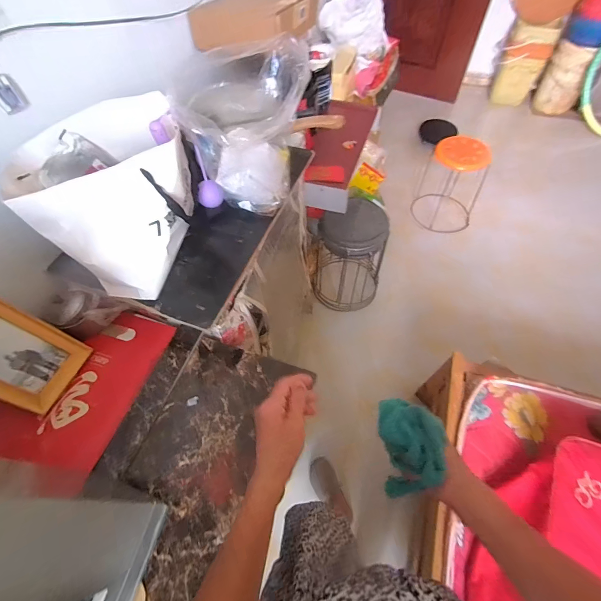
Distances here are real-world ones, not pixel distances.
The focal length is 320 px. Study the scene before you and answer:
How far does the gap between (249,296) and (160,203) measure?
291 mm

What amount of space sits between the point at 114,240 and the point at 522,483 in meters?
1.08

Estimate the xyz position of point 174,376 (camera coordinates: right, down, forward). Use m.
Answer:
(-0.256, 0.155, 0.654)

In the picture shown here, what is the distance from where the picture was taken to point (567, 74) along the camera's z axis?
6.619 ft

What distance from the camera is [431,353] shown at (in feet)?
5.02

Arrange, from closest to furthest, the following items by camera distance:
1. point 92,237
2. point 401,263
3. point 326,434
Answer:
1. point 92,237
2. point 326,434
3. point 401,263

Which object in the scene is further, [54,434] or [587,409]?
[587,409]

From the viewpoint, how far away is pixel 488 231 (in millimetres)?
1914

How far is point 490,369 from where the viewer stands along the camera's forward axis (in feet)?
3.46

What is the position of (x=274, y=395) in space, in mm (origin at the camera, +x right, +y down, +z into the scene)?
(-34, 124, 420)

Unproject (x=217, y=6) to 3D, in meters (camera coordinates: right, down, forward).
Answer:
(-0.224, -0.796, 0.872)

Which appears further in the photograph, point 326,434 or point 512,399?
point 326,434

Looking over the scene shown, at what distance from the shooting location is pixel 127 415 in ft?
2.03

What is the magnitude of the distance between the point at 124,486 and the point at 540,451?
1.04 m

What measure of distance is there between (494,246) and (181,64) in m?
1.87

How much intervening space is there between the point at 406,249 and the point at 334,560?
4.030 feet

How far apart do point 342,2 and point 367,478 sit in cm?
208.4

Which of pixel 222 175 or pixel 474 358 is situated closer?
pixel 222 175

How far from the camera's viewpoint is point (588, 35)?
6.195 ft

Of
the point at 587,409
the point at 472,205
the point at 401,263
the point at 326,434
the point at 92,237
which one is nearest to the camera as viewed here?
the point at 92,237

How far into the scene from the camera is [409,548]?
3.426 feet

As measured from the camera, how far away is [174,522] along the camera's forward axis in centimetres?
52.4

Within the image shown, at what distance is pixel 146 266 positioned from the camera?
0.60m
